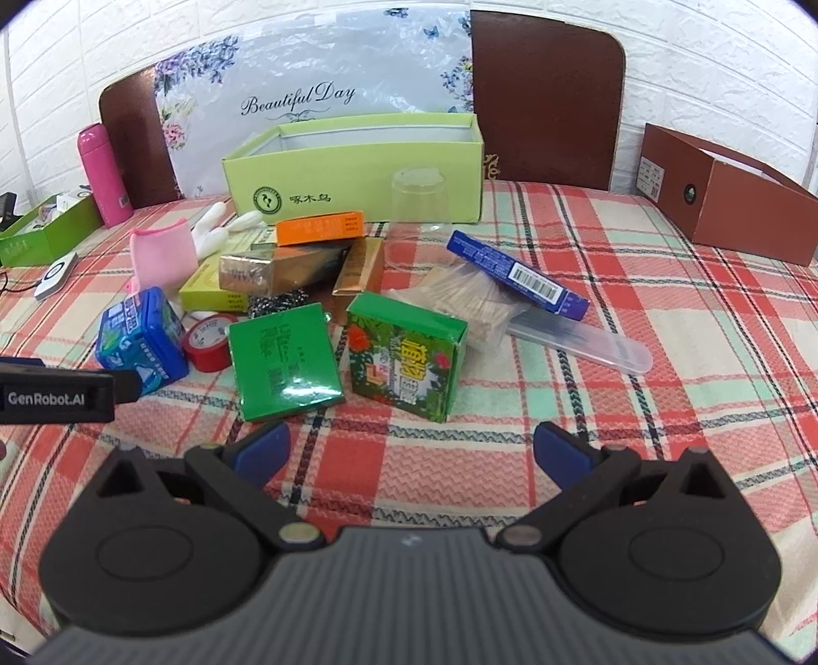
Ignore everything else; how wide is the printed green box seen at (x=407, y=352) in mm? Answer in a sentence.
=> Side to side, the width of the printed green box seen at (x=407, y=352) is about 64 mm.
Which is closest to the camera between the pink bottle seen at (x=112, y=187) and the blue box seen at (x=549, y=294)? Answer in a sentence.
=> Between the pink bottle seen at (x=112, y=187) and the blue box seen at (x=549, y=294), the one that comes first in depth is the blue box.
